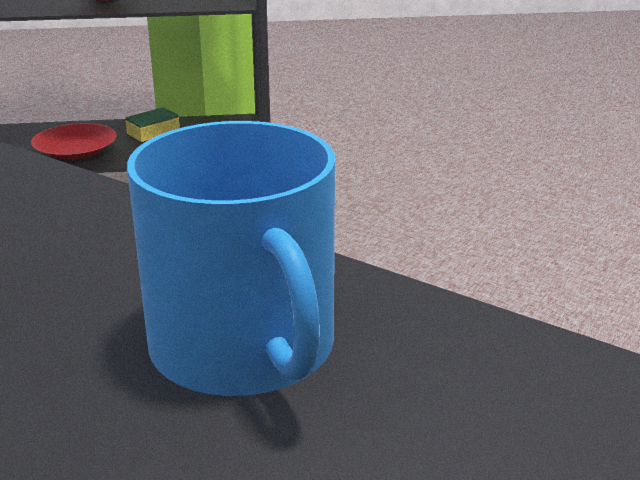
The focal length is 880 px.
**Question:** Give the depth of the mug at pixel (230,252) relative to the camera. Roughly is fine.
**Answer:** 14 inches

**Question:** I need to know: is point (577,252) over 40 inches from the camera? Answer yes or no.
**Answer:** Yes

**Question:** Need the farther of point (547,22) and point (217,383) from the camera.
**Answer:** Point (547,22)

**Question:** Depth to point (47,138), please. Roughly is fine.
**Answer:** 65 inches

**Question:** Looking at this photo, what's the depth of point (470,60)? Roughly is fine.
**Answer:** 120 inches

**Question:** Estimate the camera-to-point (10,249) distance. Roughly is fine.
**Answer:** 20 inches

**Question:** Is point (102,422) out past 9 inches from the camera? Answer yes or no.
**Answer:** Yes

